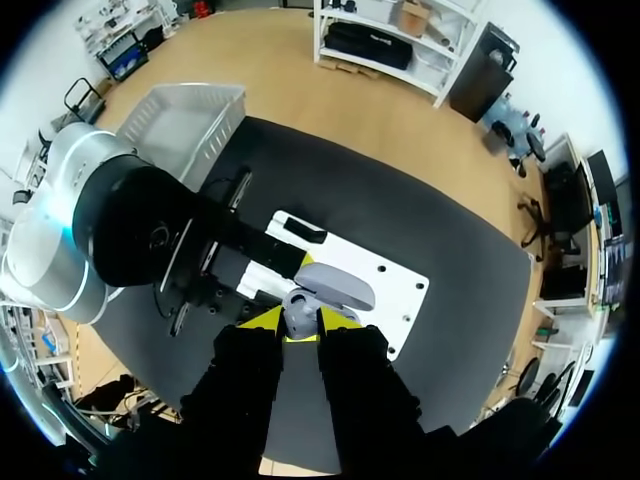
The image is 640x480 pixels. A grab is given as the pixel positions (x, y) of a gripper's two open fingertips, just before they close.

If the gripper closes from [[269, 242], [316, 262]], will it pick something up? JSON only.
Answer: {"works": false, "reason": "misses"}

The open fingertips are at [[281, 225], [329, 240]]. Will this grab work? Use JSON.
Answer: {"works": true}

